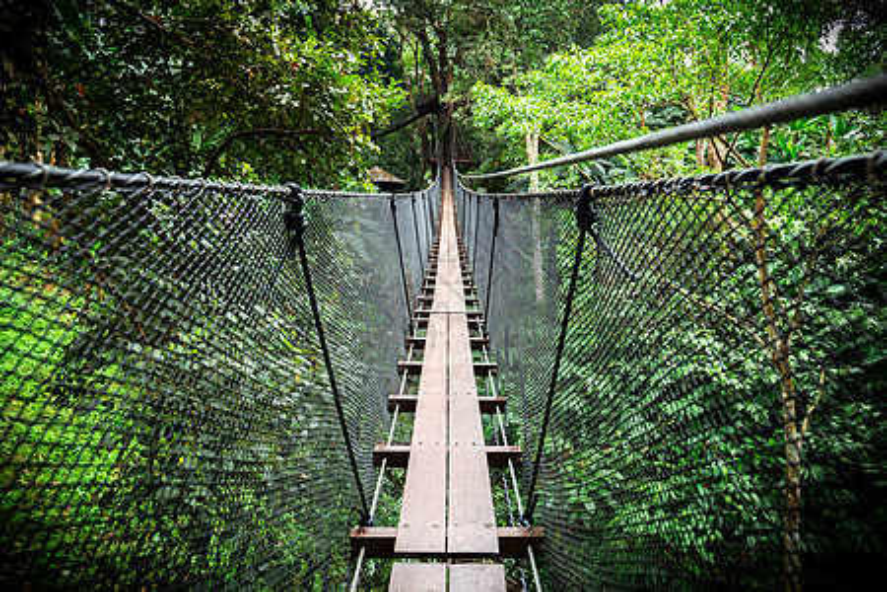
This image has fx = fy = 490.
approx. length of the wooden beam at pixel x=389, y=535: 2.0 ft
the wooden beam at pixel x=389, y=535 distance from the wooden plank at pixel x=468, y=454: 1.4 ft
the wooden beam at pixel x=389, y=535 camera distance: 5.1 ft
width of the wooden plank at pixel x=468, y=454 in scene: 0.4 ft
